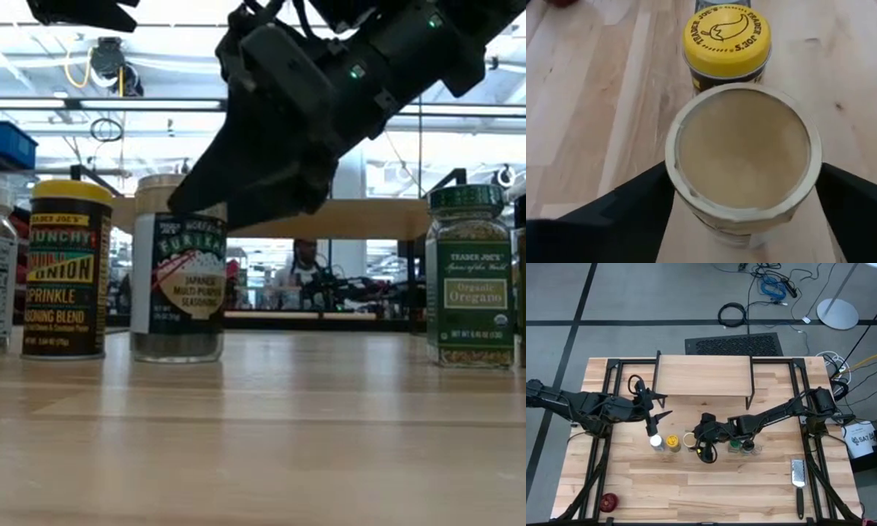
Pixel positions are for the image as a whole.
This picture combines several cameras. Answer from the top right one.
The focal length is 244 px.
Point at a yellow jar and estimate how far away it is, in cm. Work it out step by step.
Position in the image: (725, 40)
Endpoints: (682, 41), (771, 41)
Span in pixels = 771 - 682 = 89 px
Real span: about 4.7 cm
Distance = focal length * real span / span in pixels = 244 * 4.7 / 89 = 12.9 cm
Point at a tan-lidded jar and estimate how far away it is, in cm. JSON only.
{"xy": [742, 154], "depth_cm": 12.0}
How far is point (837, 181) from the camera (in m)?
0.089
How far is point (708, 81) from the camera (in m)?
0.132
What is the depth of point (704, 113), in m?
0.112
